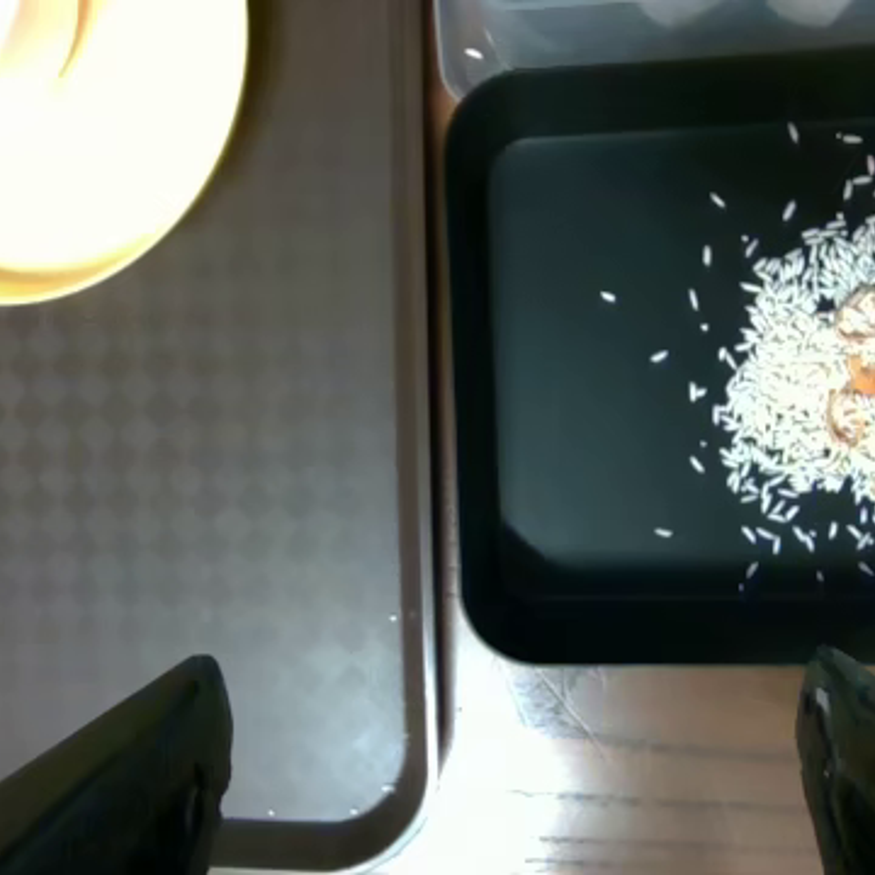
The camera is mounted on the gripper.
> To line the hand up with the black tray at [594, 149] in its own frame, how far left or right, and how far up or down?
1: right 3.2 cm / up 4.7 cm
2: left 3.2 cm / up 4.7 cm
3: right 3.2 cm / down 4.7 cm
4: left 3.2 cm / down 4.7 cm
1
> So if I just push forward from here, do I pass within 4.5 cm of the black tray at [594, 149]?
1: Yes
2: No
2
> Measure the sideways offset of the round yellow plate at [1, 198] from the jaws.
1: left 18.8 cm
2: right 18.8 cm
1
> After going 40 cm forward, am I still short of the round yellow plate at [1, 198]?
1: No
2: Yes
1
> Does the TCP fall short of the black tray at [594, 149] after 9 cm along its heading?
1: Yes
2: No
1
